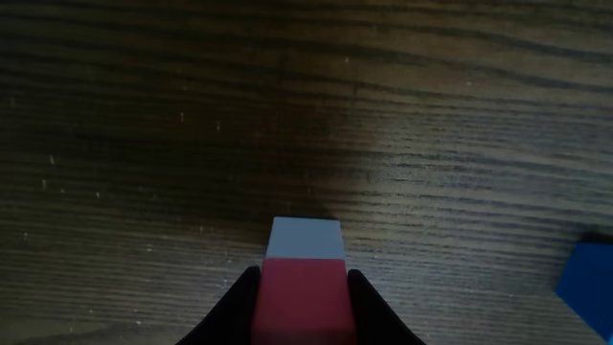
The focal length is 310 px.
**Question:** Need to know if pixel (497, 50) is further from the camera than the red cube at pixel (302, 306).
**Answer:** yes

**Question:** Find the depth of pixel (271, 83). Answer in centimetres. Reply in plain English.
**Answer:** In this image, the depth of pixel (271, 83) is roughly 10.6 cm.

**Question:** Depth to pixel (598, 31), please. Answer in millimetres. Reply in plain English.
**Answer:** In this image, the depth of pixel (598, 31) is roughly 98 mm.

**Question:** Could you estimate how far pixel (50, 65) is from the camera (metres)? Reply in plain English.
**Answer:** The distance from the camera to pixel (50, 65) is 0.105 m.

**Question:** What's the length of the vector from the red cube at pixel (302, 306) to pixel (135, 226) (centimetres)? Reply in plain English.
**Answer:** The straight-line distance between the red cube at pixel (302, 306) and pixel (135, 226) is 8.2 cm.

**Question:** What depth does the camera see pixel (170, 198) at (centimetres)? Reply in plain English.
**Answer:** The range from the camera to pixel (170, 198) is 12.1 cm.

